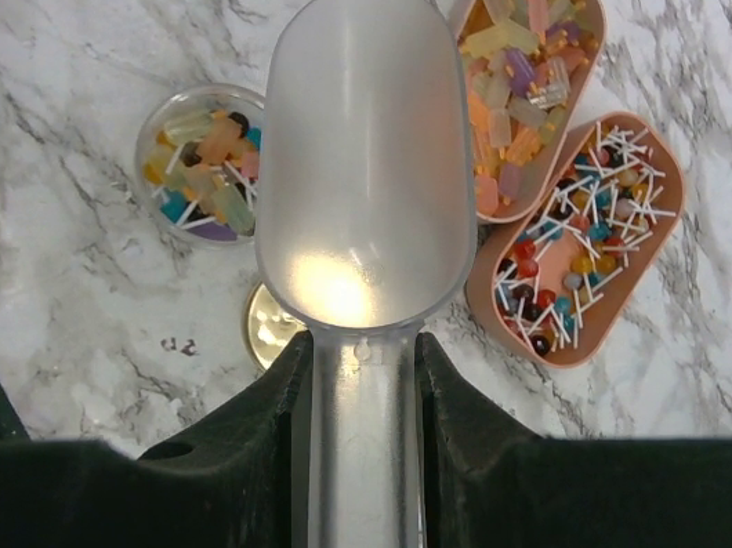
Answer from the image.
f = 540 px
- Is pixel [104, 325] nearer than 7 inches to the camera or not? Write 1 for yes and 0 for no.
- 0
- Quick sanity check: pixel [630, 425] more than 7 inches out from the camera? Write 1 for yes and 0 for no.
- 1
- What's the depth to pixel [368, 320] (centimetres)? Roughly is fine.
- About 13 centimetres.
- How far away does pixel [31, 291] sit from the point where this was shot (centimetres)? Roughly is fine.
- Roughly 30 centimetres.
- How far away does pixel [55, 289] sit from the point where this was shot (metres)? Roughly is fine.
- I'd say 0.31 metres.
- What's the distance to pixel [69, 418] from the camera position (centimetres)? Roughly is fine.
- Somewhere near 31 centimetres.
